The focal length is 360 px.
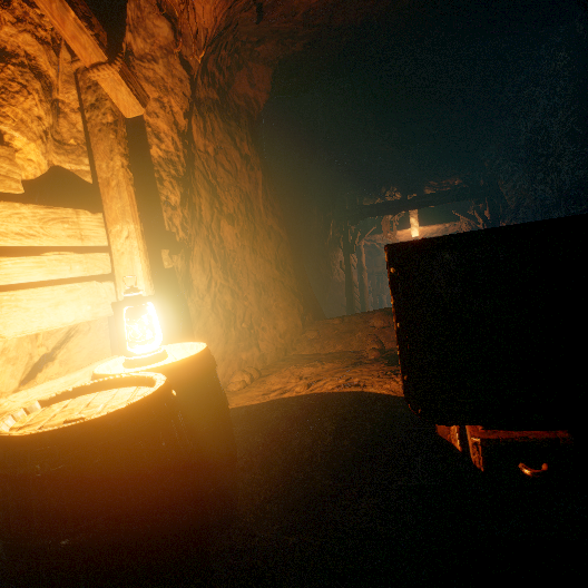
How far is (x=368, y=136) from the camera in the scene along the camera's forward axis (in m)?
8.22

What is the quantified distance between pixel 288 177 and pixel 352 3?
11.8 ft

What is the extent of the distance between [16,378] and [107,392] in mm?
1428

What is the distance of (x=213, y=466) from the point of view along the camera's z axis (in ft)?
6.28

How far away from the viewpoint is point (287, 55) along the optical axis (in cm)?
528

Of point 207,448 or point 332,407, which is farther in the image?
point 332,407

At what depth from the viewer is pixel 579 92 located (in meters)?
5.53

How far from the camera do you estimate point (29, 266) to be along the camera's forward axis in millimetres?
2102

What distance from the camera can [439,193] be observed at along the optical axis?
995 centimetres

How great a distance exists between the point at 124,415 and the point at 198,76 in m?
4.30

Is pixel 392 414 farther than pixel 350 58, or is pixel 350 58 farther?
pixel 350 58

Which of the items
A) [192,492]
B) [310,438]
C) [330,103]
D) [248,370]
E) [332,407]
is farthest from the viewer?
[330,103]

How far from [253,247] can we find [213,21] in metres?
2.84

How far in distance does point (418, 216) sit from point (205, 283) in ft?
29.8

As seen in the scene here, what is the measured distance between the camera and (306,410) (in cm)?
342

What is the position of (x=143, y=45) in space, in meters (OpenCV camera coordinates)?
(-1.36, -2.26, 3.32)

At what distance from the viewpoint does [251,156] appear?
18.1 ft

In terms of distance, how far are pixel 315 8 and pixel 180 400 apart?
15.9 feet

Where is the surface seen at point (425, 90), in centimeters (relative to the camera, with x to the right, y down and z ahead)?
(262, -402, 694)

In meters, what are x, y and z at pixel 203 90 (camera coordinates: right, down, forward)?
(-1.10, -2.49, 4.44)

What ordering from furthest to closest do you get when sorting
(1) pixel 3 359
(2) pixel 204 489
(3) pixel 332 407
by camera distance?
(3) pixel 332 407, (1) pixel 3 359, (2) pixel 204 489

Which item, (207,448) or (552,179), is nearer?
(207,448)

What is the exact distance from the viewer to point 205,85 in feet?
14.8
